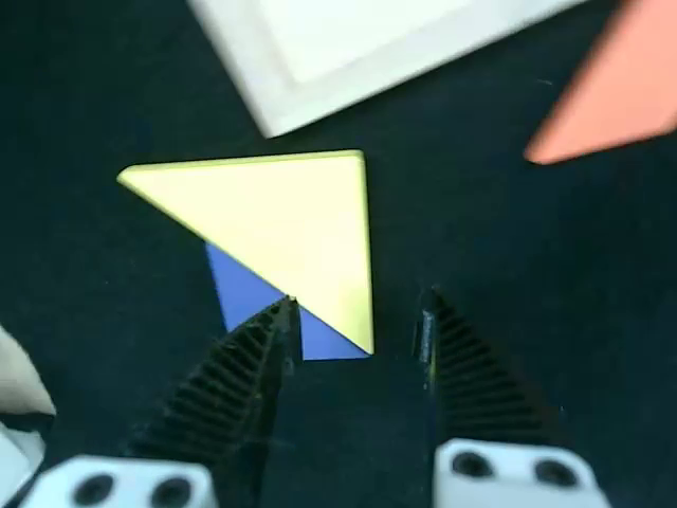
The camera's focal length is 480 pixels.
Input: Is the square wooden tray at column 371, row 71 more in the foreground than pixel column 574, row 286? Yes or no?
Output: Yes.
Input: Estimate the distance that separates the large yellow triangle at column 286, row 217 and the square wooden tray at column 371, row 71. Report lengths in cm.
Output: 4.8 centimeters.
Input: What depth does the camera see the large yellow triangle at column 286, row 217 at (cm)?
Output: 14.6 centimeters.
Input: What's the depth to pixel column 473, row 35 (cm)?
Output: 12.8 centimeters.
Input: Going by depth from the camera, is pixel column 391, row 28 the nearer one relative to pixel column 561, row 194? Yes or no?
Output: Yes.
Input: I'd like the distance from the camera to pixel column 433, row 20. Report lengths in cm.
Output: 12.6 centimeters.
